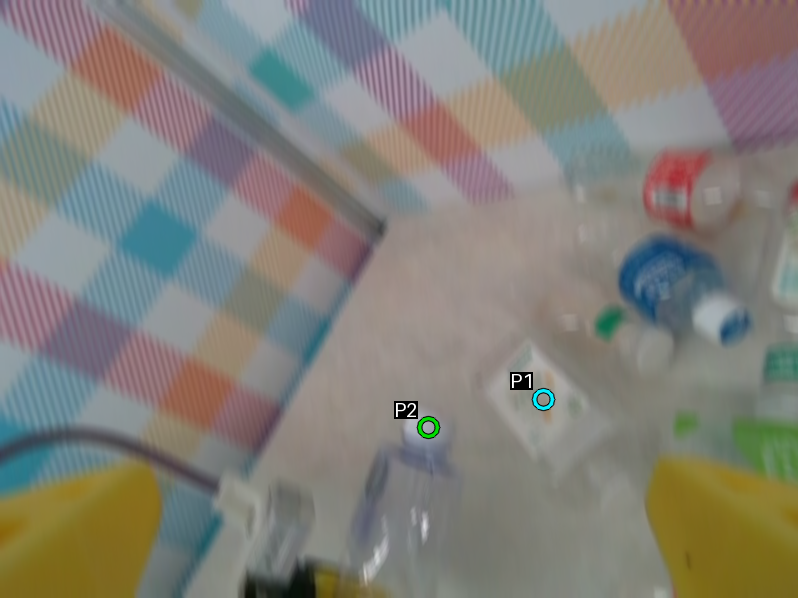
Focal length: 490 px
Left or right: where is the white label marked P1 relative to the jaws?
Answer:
Right
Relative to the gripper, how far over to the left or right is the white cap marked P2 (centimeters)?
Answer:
Right 2.0 cm
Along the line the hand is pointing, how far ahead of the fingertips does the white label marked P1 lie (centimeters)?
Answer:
25.1 cm
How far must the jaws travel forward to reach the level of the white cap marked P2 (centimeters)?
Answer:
17.6 cm
